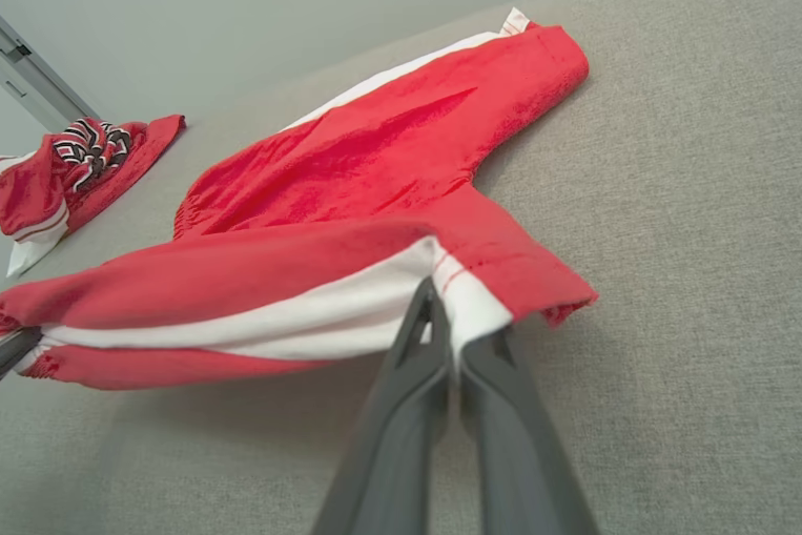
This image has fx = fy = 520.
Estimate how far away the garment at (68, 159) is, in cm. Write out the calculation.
Physical span ≈ 9.2 cm
Edge pixels: (49, 134), (103, 207)
Span in pixels = √((103 - 49)² + (207 - 134)²) = 91 px
Distance = focal length × physical span / span in pixels = 520 × 9.2 / 91 = 52.6 cm
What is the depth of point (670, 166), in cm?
26.3
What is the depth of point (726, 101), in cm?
27.5
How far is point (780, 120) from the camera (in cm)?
25.4
